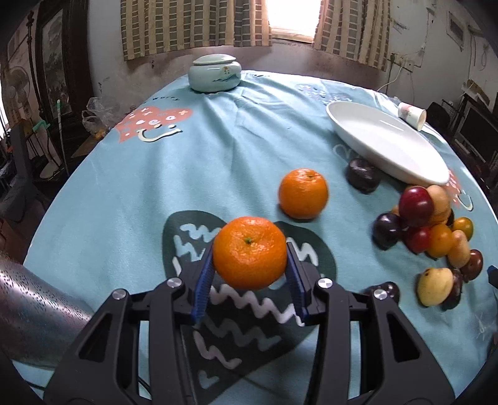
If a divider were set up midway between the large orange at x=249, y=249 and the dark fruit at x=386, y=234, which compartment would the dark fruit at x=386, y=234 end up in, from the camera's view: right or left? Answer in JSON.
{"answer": "right"}
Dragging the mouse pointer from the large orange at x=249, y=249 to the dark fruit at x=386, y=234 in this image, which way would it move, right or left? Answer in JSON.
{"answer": "right"}
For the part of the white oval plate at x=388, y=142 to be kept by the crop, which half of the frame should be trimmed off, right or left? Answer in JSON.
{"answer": "left"}
